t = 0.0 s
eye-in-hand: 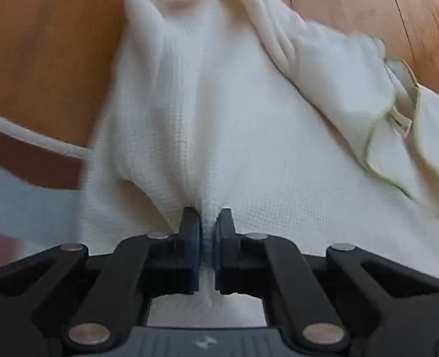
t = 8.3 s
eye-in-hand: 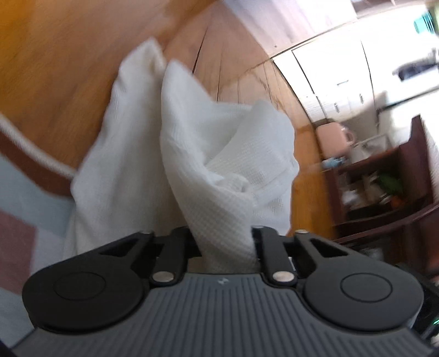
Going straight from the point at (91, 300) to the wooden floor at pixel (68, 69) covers 18.4 centimeters.
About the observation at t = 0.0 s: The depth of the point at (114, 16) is 21.9 centimeters.
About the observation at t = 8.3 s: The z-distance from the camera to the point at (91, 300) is 4.7 centimeters.
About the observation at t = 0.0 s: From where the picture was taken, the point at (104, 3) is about 21.7 centimeters away.
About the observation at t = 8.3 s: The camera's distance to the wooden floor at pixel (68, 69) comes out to 12.5 centimeters.
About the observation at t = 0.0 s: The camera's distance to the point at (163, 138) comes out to 17.0 centimeters.
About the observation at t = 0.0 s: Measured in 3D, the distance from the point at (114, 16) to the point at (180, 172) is 11.8 centimeters.
